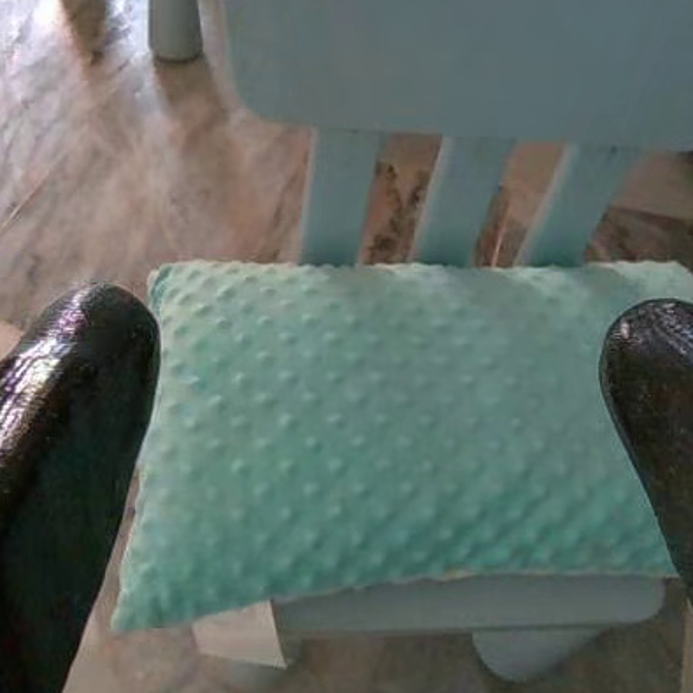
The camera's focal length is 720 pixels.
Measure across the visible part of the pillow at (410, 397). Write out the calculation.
True size ≈ 20.9 cm
Opposite edges: (410, 577), (411, 265)
Size in pixels = √((411 - 410)² + (577 - 265)²) = 312 px
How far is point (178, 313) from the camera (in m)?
0.481
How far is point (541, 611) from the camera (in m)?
0.465
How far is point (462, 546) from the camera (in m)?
0.428
